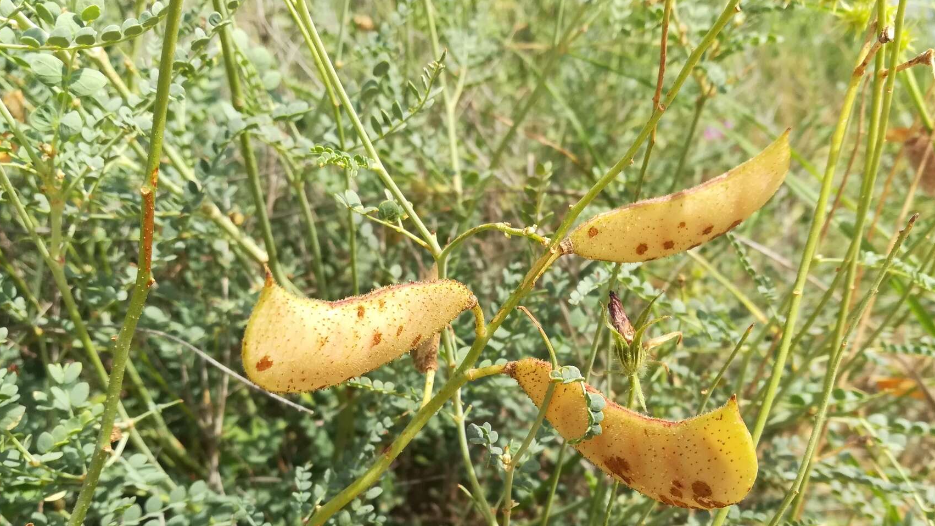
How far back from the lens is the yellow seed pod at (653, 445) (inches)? 6 inches
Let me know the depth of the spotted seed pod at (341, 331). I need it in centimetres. 14 centimetres
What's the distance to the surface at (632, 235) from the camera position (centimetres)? 15 centimetres
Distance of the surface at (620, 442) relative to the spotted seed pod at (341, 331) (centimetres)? 4 centimetres
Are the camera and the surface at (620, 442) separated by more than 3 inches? Yes
